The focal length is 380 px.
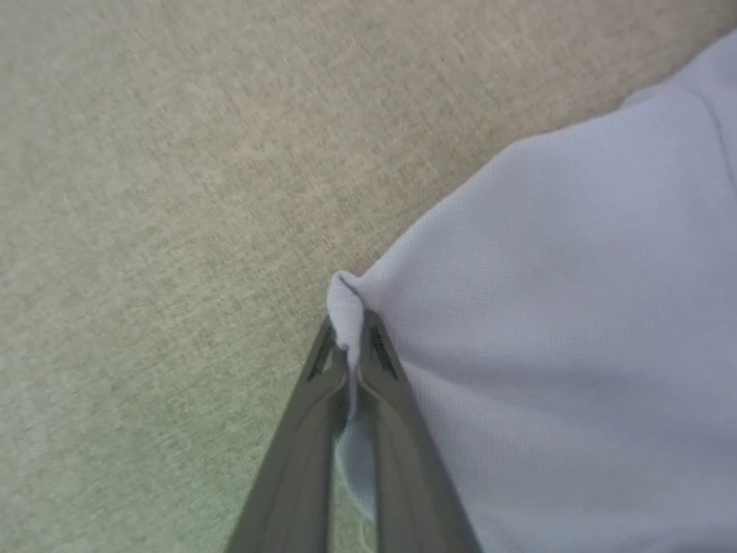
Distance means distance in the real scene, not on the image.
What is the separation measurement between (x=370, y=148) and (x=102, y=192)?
85mm

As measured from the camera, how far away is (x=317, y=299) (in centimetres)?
10.6

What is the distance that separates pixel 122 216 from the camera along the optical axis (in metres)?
0.115

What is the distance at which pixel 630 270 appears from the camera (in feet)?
0.342

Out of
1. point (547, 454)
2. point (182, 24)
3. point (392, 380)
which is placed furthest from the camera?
point (182, 24)

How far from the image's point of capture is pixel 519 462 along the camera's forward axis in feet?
0.328

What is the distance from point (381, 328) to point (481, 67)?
0.277 feet

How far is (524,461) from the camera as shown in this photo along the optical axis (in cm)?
10.0

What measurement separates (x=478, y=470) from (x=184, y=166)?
0.395ft

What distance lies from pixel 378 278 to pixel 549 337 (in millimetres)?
49

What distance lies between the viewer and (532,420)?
0.343ft

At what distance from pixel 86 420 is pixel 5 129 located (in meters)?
0.103

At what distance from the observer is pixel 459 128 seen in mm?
110

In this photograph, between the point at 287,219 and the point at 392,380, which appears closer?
the point at 392,380

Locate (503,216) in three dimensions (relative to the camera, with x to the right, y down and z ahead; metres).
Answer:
(0.036, -0.016, 0.102)

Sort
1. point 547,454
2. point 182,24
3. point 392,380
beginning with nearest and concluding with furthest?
point 392,380 < point 547,454 < point 182,24

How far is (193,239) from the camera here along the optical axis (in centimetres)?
11.1

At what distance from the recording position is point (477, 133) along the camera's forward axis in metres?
0.110

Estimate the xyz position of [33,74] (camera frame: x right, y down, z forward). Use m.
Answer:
(-0.117, -0.071, 0.125)

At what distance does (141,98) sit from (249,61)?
0.038 meters

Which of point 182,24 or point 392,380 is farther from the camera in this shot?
point 182,24

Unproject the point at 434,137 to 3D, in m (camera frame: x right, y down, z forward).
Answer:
(0.019, -0.041, 0.110)
